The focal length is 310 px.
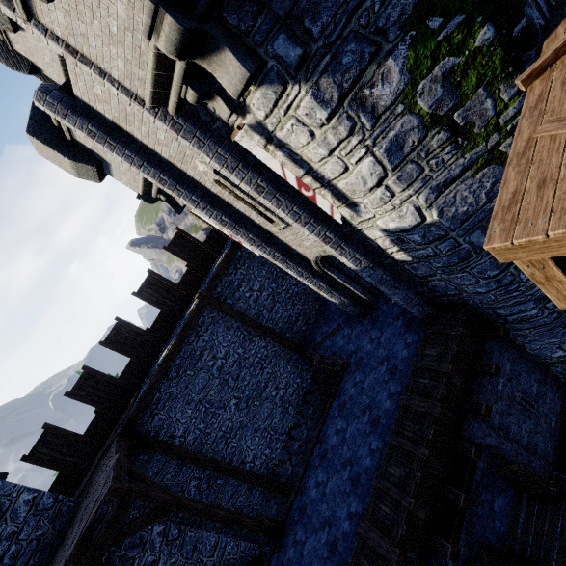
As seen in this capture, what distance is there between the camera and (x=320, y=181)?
6265 mm

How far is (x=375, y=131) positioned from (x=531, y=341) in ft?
24.3

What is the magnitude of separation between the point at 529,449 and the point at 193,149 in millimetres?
11818

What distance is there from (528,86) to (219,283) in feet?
34.2

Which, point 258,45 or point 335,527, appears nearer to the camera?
point 258,45

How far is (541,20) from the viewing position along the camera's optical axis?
184 inches

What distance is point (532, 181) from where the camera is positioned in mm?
3326

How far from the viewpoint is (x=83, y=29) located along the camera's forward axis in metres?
4.81

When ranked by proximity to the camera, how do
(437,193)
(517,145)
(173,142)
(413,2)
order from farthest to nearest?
1. (173,142)
2. (437,193)
3. (413,2)
4. (517,145)

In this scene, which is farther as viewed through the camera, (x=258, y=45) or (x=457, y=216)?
(x=457, y=216)

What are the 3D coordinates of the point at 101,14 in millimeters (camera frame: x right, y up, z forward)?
(-2597, 3854, 4419)

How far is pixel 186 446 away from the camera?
1135 cm

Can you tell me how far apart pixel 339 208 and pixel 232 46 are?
3.62 meters

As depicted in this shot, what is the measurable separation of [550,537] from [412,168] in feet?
33.9

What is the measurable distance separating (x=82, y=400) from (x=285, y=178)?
10.4m

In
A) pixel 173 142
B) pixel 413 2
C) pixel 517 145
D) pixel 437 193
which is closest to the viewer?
pixel 517 145

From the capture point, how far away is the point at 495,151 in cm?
525

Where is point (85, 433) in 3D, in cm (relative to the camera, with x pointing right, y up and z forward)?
(-674, -513, 1090)

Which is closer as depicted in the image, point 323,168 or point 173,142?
point 323,168

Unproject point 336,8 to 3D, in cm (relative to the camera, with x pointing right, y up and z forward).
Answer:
(76, 386, 421)

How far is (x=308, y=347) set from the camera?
13263 mm

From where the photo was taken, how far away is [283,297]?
1345cm

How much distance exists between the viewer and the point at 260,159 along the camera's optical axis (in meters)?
6.04
